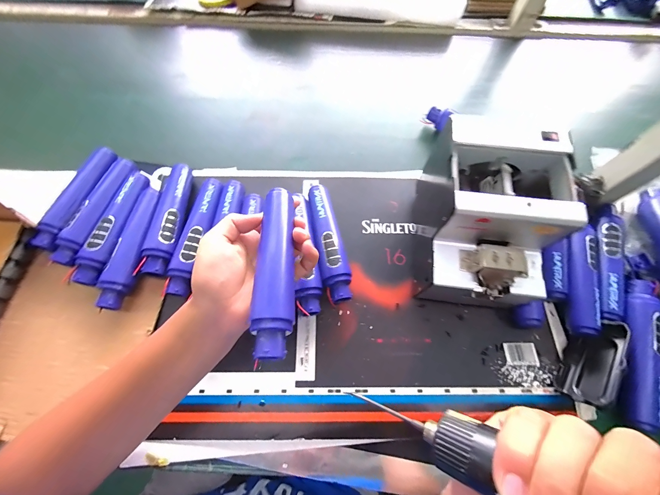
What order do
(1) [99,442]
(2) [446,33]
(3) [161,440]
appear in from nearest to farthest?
1. (1) [99,442]
2. (3) [161,440]
3. (2) [446,33]

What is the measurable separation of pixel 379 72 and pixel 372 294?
517mm

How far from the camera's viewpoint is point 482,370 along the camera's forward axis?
0.35 metres

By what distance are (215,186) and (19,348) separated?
1.037 ft

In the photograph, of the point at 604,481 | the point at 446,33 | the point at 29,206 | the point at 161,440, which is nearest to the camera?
the point at 604,481

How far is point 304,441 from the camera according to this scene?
31.5 cm

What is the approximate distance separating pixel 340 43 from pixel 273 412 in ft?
2.29

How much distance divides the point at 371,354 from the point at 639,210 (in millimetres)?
462

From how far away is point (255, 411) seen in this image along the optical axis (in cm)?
32.7

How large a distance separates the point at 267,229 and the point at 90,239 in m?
0.26

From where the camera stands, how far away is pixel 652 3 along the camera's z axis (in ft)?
1.95

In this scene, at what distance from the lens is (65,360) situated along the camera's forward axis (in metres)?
0.34

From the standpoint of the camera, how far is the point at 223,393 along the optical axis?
0.34 meters

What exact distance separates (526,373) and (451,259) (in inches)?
6.92

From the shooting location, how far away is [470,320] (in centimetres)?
36.9

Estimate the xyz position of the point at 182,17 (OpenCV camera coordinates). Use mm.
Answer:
(-329, -512, 623)

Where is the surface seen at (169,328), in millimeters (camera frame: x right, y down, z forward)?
(-146, 73, 254)

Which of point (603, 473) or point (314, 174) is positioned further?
point (314, 174)

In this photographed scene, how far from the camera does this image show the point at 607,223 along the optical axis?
0.39 metres

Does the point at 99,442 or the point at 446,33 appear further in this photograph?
the point at 446,33

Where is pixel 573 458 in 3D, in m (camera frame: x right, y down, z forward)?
(0.114, 0.099, 0.132)

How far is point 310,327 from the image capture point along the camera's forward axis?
1.205ft

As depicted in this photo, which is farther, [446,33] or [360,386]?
[446,33]
